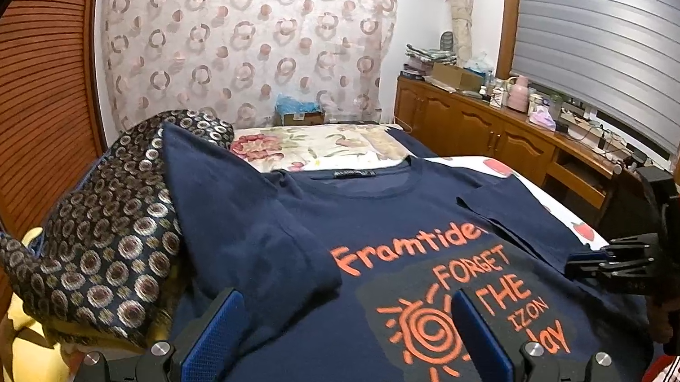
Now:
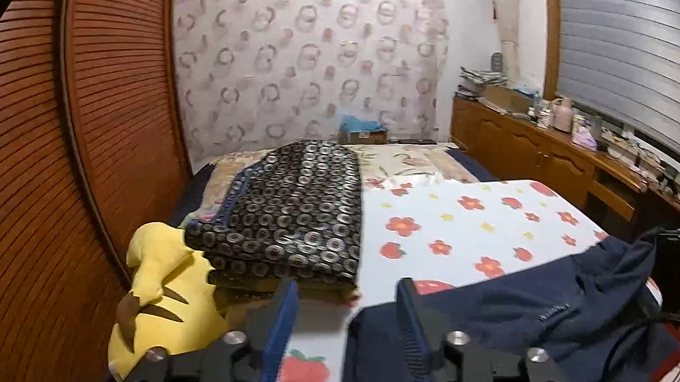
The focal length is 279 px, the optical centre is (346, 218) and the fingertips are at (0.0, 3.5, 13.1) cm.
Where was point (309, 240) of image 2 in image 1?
[85, 264]
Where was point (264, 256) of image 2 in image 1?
[32, 288]
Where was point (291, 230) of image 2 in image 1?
[84, 244]
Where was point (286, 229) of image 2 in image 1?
[82, 243]
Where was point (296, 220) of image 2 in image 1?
[94, 228]
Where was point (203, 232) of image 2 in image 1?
[0, 249]
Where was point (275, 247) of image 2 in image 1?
[37, 277]
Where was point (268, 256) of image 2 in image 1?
[34, 289]
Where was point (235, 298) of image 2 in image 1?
[51, 337]
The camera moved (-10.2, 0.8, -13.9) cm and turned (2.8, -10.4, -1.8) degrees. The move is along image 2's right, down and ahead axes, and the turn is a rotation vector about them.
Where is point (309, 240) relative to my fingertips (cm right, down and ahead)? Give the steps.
Match in image 1: (85, 264)
Lens distortion: too large to triangulate
Estimated depth ~ 27.7 cm
Right of the camera = (x - centre x) * depth / focal length = (309 - 346) * 27.7 / 279 = -3.7 cm
Down from the camera = (y - centre y) * depth / focal length = (240 - 218) * 27.7 / 279 = 2.2 cm
From the fingertips = (right, down, depth) - fingertips = (-3.7, 2.2, 27.7) - (0.0, 3.5, 13.1) = (-3.7, -1.3, 14.6) cm
If I closed now, would that point be between the fingertips? no
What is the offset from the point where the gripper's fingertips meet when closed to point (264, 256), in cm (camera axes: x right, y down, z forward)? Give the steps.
Match in image 1: (32, 288)
Lens distortion: too large to triangulate
Estimated depth ~ 25.1 cm
Right of the camera ~ -7.7 cm
Down from the camera ~ 3.5 cm
From the fingertips = (right, down, depth) - fingertips = (-7.7, 3.5, 25.1) - (0.0, 3.5, 13.1) = (-7.7, 0.0, 12.0) cm
If I closed now, would that point be between the fingertips? no
